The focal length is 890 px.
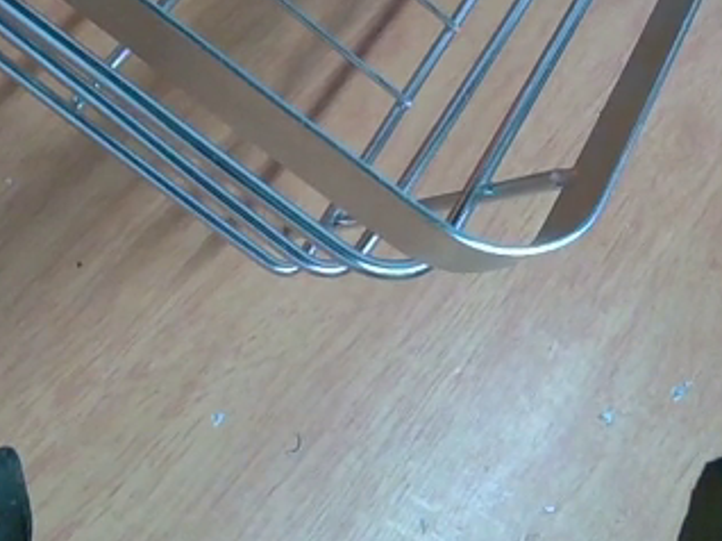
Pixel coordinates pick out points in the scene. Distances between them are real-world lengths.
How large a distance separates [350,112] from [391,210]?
0.425 ft

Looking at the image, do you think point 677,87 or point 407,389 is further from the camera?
point 677,87

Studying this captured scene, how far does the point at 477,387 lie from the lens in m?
0.253

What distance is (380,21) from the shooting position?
0.262 meters

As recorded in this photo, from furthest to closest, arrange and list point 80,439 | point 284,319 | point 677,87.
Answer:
point 677,87, point 284,319, point 80,439

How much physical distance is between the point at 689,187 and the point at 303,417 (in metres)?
0.159

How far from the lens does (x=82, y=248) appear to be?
21.5 cm

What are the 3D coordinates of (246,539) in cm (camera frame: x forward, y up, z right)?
(21.9, -6.4, -2.8)

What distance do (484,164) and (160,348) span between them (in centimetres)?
9.6

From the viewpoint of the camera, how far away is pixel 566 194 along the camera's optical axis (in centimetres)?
14.8

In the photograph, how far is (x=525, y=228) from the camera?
272 mm

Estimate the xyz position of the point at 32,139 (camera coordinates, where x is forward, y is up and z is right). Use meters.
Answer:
(0.214, 0.032, -0.080)

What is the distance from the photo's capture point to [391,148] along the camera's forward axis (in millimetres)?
256

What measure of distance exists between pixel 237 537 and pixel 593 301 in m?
0.128

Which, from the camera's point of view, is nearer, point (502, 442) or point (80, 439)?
point (80, 439)

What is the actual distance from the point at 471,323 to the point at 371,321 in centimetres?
3.2

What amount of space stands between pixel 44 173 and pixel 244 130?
4.12 inches

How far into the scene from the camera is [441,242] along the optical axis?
0.428 ft

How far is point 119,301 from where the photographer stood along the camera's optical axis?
0.710ft

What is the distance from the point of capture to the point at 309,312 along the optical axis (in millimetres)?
237

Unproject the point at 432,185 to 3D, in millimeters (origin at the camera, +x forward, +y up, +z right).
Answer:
(259, 25, 21)

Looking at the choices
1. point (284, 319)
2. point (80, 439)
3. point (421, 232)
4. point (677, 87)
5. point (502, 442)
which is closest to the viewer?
point (421, 232)

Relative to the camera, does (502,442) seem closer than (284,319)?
No
